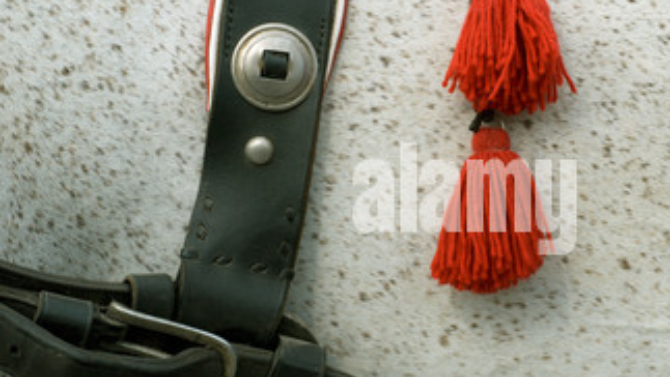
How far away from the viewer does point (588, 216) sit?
70.2 cm
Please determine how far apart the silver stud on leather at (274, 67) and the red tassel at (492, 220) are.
11.9 cm
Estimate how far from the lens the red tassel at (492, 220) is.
69.0 cm
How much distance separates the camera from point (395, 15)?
69.6 cm
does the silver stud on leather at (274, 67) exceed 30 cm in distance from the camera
yes
